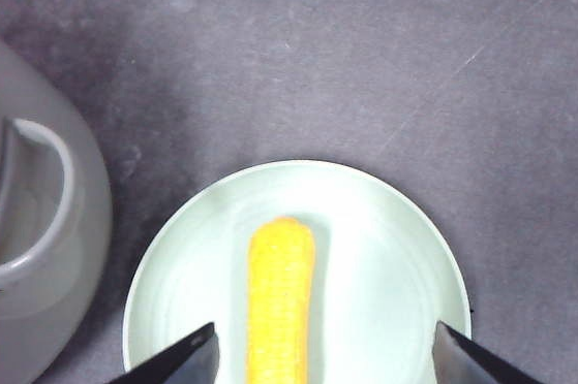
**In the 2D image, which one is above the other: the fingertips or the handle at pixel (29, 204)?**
The handle at pixel (29, 204).

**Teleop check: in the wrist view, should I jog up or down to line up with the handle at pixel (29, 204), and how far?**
16 millimetres up.

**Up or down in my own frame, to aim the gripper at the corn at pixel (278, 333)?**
Down.

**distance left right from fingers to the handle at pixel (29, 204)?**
127 millimetres left.

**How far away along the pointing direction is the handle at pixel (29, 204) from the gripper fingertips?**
~78 millimetres.

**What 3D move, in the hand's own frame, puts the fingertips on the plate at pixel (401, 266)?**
48 millimetres right, then 48 millimetres down, then 155 millimetres forward.

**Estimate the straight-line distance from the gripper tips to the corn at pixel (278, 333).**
~127 millimetres.

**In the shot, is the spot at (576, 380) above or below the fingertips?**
Below.

